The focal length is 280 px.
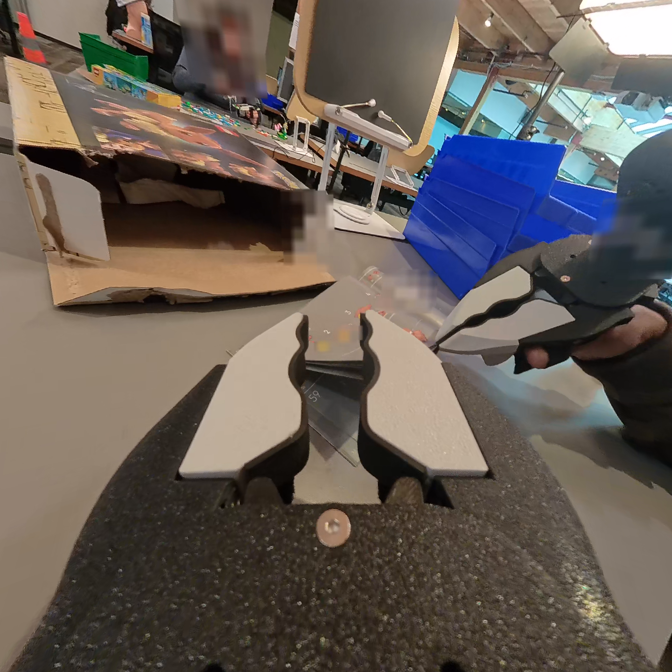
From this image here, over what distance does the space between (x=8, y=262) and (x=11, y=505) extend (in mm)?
183

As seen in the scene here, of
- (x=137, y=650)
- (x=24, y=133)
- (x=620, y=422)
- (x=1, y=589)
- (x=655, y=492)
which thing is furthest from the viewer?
(x=620, y=422)

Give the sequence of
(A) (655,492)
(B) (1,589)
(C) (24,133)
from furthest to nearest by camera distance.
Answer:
(A) (655,492) > (C) (24,133) > (B) (1,589)

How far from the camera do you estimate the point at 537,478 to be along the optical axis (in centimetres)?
6.1

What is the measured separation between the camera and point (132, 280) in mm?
232

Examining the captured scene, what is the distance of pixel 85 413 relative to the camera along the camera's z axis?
0.150 metres

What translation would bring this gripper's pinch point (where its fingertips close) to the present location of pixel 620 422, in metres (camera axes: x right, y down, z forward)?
(0.362, 0.120, 0.215)

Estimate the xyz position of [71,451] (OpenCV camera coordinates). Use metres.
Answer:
(-0.127, 0.056, 0.135)

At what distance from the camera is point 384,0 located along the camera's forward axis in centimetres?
45.8

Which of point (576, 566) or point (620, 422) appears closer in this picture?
point (576, 566)

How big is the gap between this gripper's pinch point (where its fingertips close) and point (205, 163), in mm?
247

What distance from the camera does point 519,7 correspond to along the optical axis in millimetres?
4681

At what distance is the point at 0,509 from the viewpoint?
0.372ft

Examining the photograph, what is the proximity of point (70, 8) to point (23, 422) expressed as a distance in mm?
8151

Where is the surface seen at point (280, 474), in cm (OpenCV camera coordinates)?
(-1.4, 3.5, 7.1)

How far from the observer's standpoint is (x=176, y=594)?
0.042 metres

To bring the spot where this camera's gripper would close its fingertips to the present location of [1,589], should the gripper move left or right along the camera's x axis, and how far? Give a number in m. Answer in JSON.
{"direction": "left", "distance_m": 0.117}

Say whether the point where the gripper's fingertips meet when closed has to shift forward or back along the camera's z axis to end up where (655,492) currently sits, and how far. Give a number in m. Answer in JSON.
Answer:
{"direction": "forward", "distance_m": 0.133}

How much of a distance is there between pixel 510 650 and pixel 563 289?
243 millimetres

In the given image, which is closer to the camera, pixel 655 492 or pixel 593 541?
pixel 593 541

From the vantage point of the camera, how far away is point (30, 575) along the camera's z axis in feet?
0.341

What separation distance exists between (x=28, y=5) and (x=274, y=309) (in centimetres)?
807.4

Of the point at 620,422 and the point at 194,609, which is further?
the point at 620,422

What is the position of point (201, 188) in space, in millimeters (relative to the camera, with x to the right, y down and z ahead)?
(-172, -187, 359)

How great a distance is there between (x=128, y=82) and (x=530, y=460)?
1816 millimetres

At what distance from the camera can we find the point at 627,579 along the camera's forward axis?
194mm

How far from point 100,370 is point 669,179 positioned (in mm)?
333
